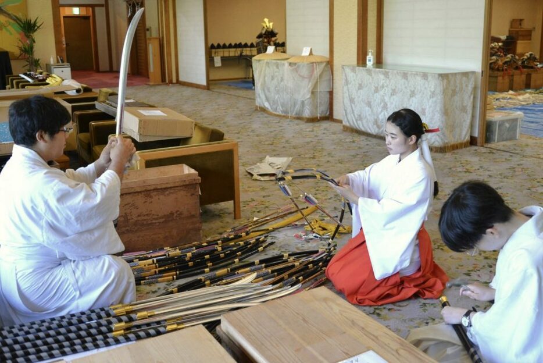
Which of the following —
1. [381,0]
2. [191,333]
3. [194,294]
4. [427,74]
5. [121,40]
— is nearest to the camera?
[191,333]

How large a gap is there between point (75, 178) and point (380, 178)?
1.59 m

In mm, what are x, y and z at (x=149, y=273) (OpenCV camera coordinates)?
(-697, 527, 3416)

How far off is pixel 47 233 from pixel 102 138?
130 inches

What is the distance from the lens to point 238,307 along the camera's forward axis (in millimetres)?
2615

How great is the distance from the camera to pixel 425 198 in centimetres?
302

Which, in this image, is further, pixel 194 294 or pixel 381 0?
pixel 381 0

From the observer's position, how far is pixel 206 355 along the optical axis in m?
1.72

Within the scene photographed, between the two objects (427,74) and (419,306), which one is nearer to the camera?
(419,306)

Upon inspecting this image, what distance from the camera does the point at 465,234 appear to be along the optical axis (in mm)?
1872

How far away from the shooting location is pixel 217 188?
4.40m

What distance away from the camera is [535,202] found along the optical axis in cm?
469

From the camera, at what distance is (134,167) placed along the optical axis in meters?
4.21

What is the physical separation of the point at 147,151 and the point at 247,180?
153 centimetres

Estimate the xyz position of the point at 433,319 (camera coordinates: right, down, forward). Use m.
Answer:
(0.80, 0.68, 2.95)

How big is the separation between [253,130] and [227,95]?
422 cm

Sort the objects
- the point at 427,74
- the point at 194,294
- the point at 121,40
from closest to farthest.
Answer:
the point at 194,294, the point at 427,74, the point at 121,40

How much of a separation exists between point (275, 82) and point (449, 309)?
7.43 meters

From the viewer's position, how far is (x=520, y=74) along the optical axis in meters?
12.1

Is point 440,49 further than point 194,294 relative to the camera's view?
Yes

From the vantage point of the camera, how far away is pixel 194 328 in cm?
188

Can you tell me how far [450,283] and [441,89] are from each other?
3981 mm

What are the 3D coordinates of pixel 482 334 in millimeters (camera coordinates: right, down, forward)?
(684, 497, 1938)
